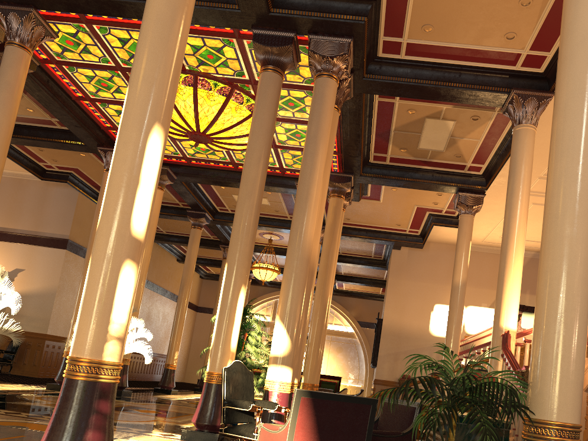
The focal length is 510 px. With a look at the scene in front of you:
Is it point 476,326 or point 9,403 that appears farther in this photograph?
point 476,326

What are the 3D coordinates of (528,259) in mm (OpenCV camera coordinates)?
(8034, 1293, 17048)

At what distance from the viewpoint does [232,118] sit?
10666 millimetres

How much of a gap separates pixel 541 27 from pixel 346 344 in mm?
22506

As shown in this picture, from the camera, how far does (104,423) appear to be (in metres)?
3.47

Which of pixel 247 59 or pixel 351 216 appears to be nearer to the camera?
pixel 247 59

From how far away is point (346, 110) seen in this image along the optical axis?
9823 mm

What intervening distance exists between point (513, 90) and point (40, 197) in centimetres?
1472

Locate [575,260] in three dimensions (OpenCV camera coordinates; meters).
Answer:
(1.90, 0.26, 3.34)

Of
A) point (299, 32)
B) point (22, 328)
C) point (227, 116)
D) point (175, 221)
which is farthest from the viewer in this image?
point (175, 221)

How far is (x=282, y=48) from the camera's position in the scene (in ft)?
26.4

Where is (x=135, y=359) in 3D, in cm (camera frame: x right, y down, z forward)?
(-675, 596, 2206)

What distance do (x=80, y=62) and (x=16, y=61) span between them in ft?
6.37

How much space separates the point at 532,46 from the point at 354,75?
2.70 metres

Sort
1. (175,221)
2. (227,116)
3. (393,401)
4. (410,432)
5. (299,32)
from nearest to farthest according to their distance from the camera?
1. (393,401)
2. (410,432)
3. (299,32)
4. (227,116)
5. (175,221)

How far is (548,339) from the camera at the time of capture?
10.6 ft

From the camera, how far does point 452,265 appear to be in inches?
690

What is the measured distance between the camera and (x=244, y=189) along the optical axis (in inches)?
297

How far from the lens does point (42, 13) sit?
367 inches

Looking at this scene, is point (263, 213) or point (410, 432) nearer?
point (410, 432)

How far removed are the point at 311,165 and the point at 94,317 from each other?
14.7 feet

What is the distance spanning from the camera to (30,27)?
8768mm

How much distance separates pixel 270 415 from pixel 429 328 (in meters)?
11.6
